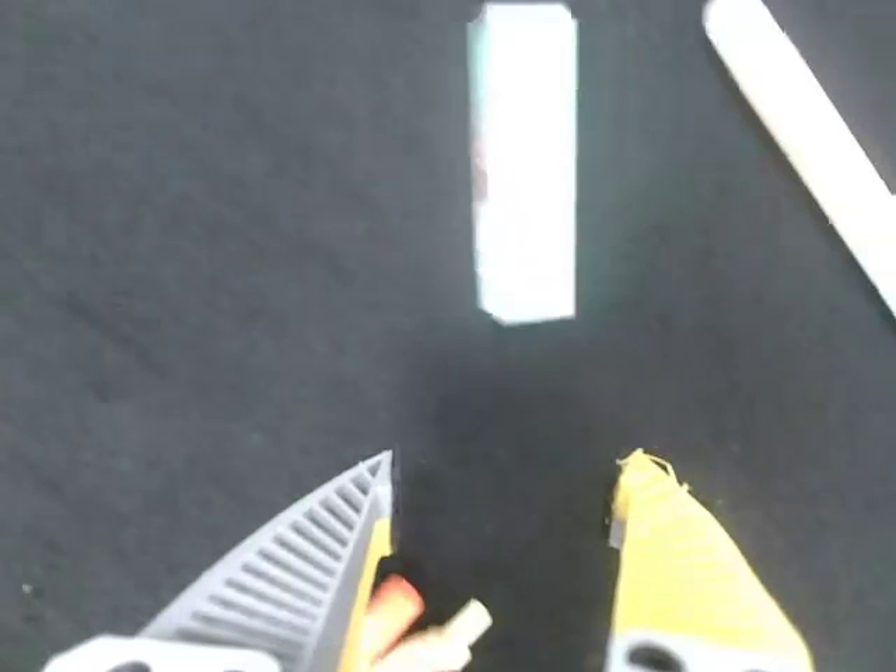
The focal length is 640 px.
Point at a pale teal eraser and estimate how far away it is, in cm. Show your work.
Position in the image: (525, 160)
Endpoints: (472, 163), (576, 163)
Size in pixels = 576 − 472 = 104 px
Actual size ≈ 2.2 cm
Depth = focal length × actual size / size in pixels = 640 × 2.2 / 104 = 13.5 cm
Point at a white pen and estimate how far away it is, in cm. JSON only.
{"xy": [805, 133], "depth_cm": 14.7}
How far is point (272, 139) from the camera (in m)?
0.129
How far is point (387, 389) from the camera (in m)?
0.146
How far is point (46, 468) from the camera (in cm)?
13.8
